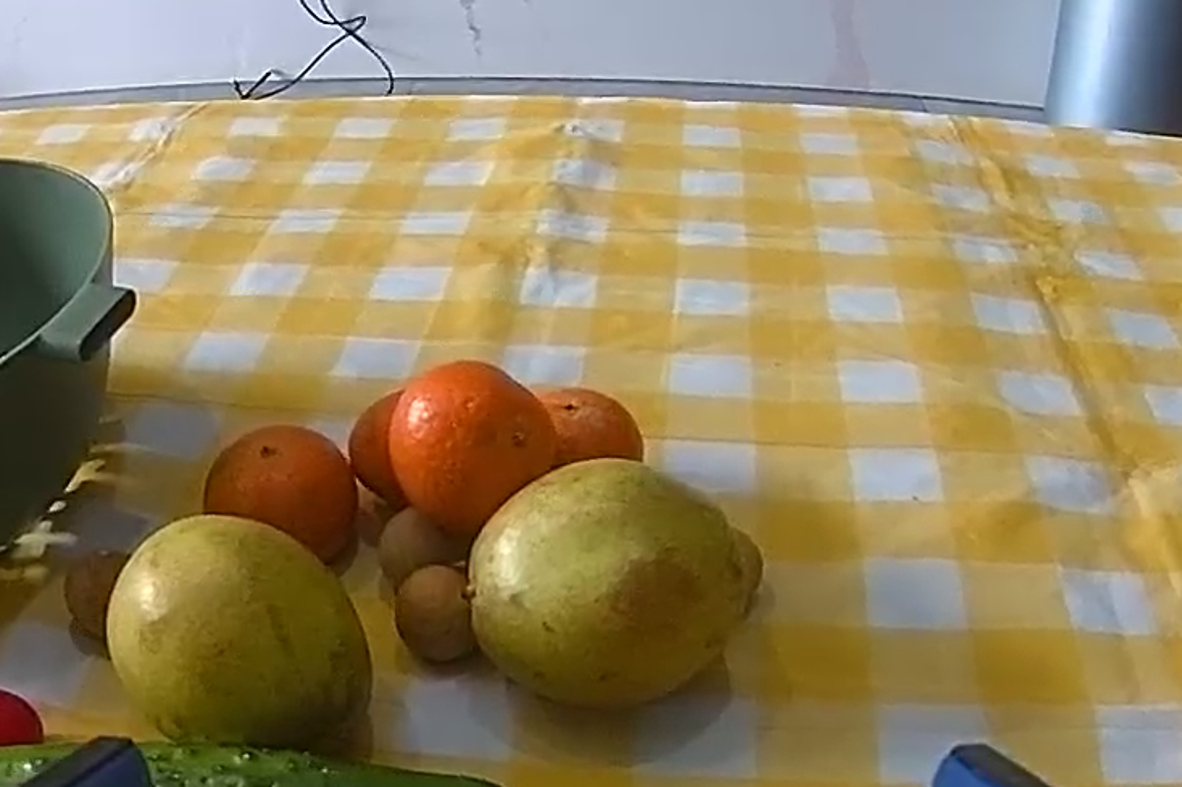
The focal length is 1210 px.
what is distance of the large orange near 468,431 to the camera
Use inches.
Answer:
I'd say 12.5 inches.
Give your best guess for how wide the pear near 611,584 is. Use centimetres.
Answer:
Just about 6.5 centimetres.
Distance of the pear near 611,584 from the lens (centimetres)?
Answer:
The pear near 611,584 sits about 28.3 centimetres away.
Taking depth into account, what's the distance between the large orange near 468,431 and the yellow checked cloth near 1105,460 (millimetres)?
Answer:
Approximately 230 millimetres.
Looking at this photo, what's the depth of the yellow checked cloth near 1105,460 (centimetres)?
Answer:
About 39.4 centimetres.
